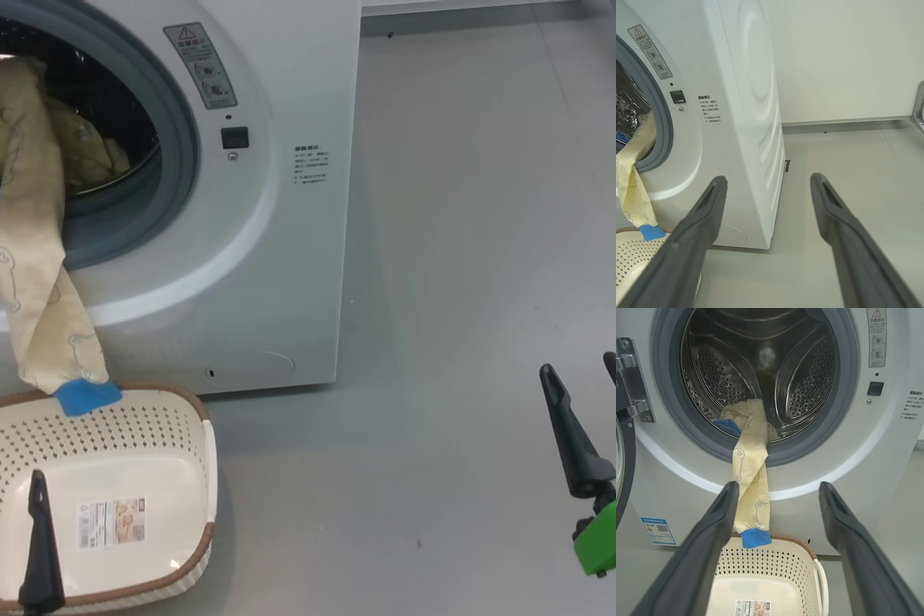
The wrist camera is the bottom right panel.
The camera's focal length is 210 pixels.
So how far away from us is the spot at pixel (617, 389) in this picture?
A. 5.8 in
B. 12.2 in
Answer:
B.
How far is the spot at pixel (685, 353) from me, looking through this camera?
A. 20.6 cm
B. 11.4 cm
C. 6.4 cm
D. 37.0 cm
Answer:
D.
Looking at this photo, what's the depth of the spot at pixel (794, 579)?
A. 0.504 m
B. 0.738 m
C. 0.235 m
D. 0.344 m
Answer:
A.
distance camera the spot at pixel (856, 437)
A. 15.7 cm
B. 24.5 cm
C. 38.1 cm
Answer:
C.
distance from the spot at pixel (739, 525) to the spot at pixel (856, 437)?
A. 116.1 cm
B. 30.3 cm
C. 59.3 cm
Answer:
B.
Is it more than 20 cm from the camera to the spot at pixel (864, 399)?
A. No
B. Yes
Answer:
B.
